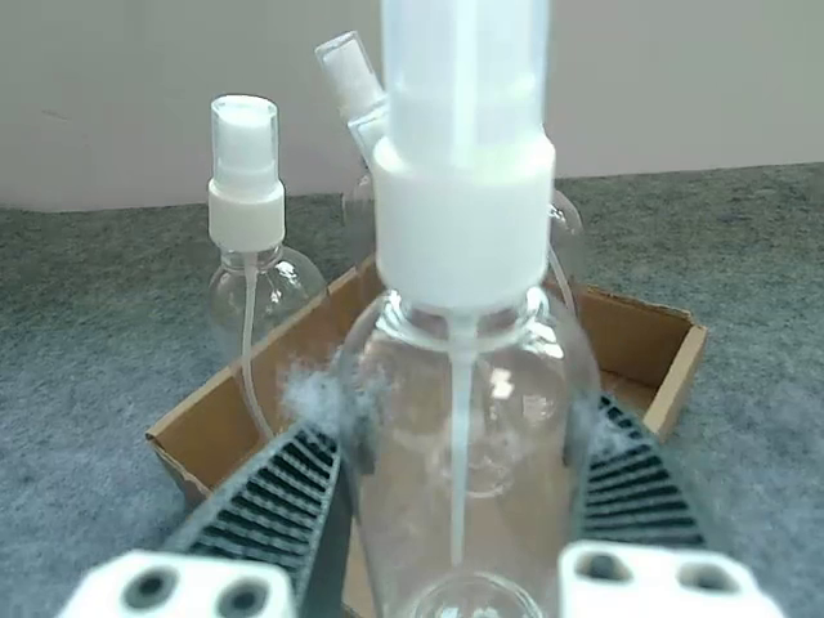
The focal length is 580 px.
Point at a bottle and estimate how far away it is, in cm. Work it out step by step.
Position in the image: (264, 282)
Edge pixels: (219, 267), (316, 267)
Size in the image = 316 - 219 = 97 px
True size ~ 3.2 cm
Depth = focal length * true size / size in the image = 580 * 3.2 / 97 = 19.1 cm
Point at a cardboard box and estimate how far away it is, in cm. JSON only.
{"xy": [648, 346], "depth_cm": 23.5}
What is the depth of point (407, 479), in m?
0.083
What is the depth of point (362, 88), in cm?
20.8
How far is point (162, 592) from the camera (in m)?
0.071
